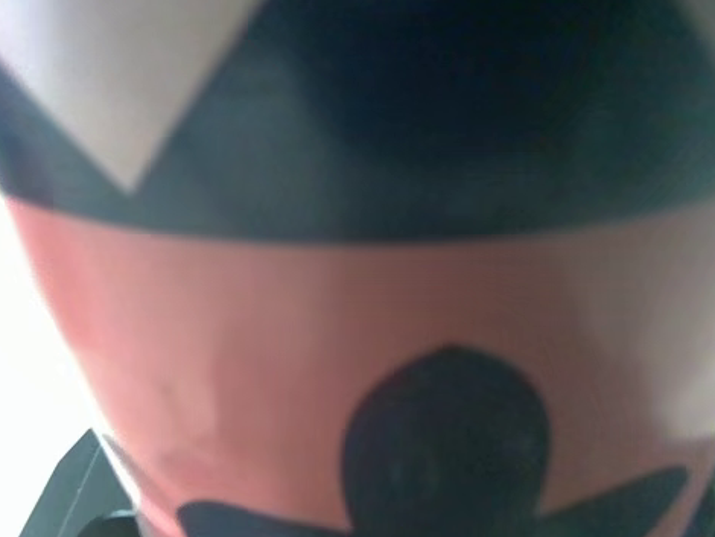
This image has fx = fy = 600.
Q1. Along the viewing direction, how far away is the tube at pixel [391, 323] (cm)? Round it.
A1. 5 cm

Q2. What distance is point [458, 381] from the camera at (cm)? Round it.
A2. 5 cm

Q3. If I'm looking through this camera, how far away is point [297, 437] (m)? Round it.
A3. 0.06 m

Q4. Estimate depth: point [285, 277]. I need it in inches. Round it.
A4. 2 in

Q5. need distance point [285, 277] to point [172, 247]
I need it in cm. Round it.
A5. 1 cm

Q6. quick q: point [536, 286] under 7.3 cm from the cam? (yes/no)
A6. yes

